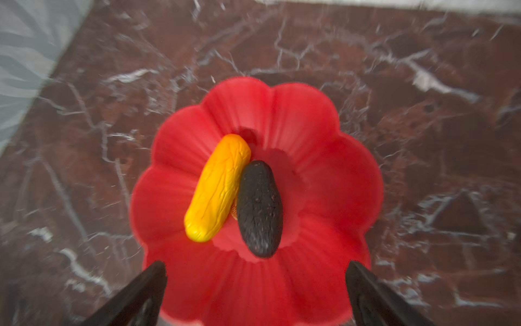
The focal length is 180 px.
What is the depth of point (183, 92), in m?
0.302
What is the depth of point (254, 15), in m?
0.307
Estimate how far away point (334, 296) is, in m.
0.154
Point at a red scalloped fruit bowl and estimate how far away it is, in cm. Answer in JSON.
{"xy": [226, 288], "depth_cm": 19.3}
